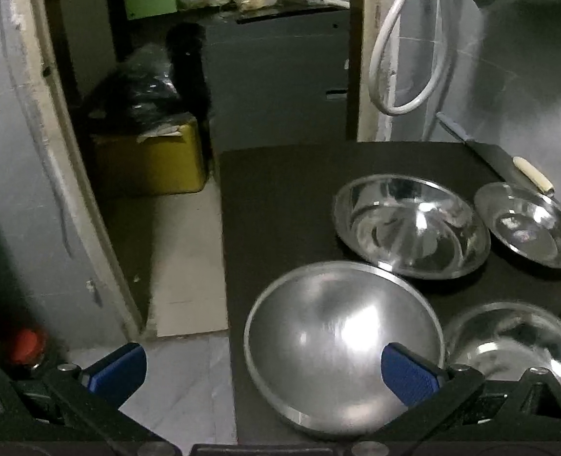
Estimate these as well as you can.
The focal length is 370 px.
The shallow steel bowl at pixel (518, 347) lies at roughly 0.232 m from the camera.
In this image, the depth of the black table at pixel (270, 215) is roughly 0.390 m.
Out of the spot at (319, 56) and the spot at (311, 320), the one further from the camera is the spot at (319, 56).
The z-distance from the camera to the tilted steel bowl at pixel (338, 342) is 0.244 m.
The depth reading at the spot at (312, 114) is 1.143 m.
